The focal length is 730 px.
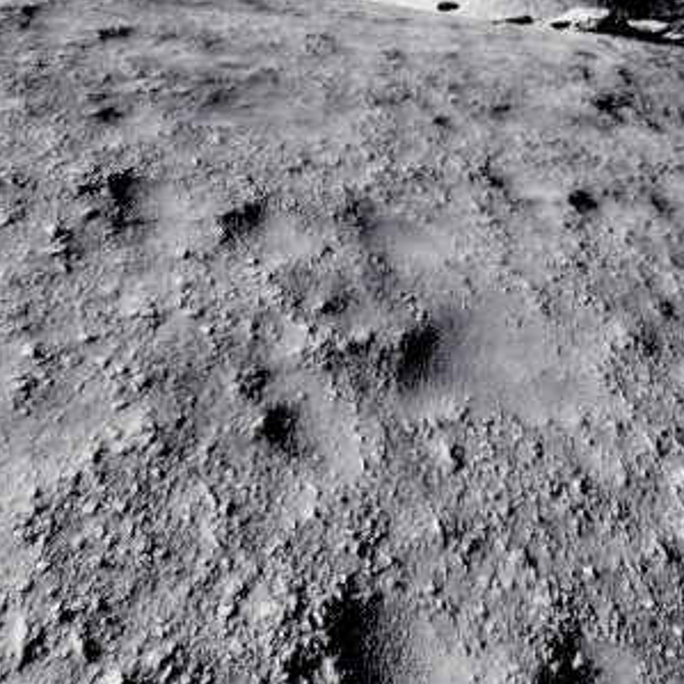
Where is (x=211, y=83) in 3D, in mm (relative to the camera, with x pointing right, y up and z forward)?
(-1494, 2969, 8108)

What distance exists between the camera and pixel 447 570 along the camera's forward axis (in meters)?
3.99

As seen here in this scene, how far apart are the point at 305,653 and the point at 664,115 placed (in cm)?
1099

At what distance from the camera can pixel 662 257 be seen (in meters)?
7.57

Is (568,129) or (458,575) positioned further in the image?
(568,129)

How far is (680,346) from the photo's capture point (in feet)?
20.7

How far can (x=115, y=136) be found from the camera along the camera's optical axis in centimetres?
663

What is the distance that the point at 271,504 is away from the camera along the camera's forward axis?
4013 mm

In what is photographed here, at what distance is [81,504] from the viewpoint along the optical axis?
3708 mm

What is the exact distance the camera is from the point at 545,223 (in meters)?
7.51

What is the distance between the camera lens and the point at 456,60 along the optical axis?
11.2 m

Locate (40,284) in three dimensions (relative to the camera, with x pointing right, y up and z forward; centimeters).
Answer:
(-203, 40, 484)

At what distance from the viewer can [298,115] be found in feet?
26.4

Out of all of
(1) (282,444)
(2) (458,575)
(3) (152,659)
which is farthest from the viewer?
(1) (282,444)

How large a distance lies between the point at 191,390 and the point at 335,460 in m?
0.98

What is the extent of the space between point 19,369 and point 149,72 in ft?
16.0

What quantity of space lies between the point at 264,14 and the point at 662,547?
31.5ft

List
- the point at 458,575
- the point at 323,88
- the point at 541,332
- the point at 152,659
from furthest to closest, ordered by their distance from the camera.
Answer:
the point at 323,88 → the point at 541,332 → the point at 458,575 → the point at 152,659

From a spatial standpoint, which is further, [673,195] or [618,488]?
[673,195]

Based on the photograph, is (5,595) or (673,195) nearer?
(5,595)

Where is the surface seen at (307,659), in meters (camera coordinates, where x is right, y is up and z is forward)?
(-0.16, -1.43, 3.43)

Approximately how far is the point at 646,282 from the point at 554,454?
2944 millimetres

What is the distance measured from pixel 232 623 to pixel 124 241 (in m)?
3.07
